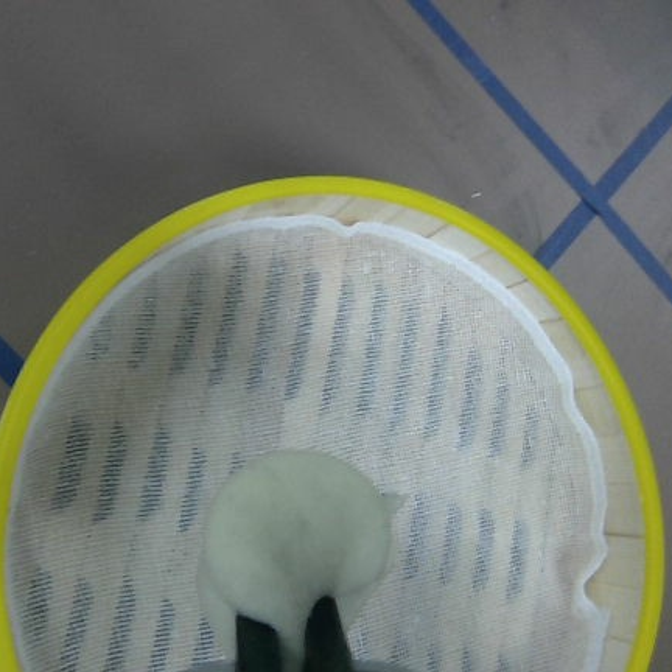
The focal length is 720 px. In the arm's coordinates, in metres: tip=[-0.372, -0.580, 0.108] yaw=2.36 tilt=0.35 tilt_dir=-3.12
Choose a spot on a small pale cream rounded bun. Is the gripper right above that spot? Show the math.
Small pale cream rounded bun: at (297, 535)
Going straight down, the gripper lands at: (207, 586)
Offset right in the picture ≈ 0.000 m
Offset up in the picture ≈ 0.021 m
Picture right, in the arm's axes = (cos(yaw), sin(yaw)) = (cos(2.36), sin(2.36)) = (-0.710, 0.704)
Picture up, in the arm's axes = (-sin(yaw), cos(yaw)) = (-0.704, -0.710)
Move = offset right · picture right + offset up · picture up = 0.000 · (-0.710, 0.704) + 0.021 · (-0.704, -0.710) = (-0.015, -0.015) m
Goal = tip + move = (-0.372, -0.580) + (-0.015, -0.015) = (-0.387, -0.595) m
Length of the move = √((-0.015)² + (-0.015)²) = 0.021 m
Lined up (within 0.02 m)? 0.021 ≥ 0.02, so no
